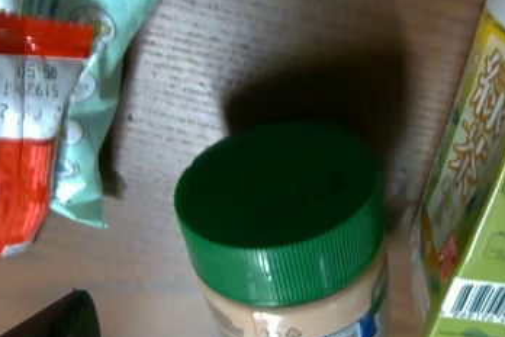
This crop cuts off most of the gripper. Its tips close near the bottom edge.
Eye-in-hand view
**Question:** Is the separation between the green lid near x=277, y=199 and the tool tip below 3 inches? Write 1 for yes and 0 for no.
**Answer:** 1

